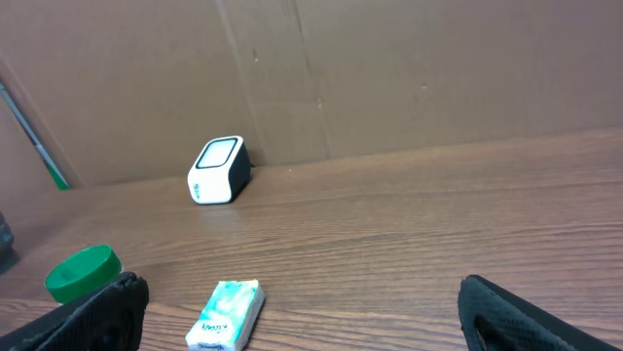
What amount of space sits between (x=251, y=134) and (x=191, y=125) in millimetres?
149

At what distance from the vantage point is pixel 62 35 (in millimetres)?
698

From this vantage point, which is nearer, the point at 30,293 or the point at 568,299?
the point at 568,299

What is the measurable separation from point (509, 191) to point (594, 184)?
0.093 m

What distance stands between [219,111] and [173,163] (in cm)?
20.9

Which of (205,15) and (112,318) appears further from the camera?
(205,15)

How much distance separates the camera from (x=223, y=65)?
0.625 meters

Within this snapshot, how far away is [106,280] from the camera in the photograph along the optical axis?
1.092ft

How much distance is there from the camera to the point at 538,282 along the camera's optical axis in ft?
0.941

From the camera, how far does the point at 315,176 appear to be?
1.952ft

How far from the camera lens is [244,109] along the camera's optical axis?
659 millimetres

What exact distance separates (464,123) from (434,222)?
254 mm

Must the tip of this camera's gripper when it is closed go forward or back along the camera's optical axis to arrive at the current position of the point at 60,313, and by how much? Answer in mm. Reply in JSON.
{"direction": "back", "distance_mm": 27}

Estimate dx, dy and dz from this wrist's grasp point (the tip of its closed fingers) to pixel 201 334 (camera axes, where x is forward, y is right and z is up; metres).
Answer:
(0.195, -0.099, -0.113)

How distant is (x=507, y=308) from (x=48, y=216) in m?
0.946

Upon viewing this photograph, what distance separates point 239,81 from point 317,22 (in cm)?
19.2

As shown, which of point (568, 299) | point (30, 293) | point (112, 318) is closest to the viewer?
point (112, 318)

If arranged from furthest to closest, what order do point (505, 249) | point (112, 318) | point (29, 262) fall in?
point (29, 262), point (505, 249), point (112, 318)

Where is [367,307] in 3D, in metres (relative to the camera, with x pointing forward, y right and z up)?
(0.307, 0.057, -0.130)

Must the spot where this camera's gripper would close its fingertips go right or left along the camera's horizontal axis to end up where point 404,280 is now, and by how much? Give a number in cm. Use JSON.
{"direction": "right", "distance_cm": 9.9}

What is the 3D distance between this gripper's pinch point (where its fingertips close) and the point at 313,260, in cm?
30.1

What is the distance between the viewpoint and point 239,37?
1.937ft

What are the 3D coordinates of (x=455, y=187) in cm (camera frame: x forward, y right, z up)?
(45.6, 21.2, -1.9)

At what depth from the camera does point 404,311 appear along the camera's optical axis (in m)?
0.293

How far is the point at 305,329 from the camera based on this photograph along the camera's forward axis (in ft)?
0.992

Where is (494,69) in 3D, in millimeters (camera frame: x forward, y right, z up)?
(510, 302, 170)

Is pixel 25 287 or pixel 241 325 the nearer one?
pixel 241 325
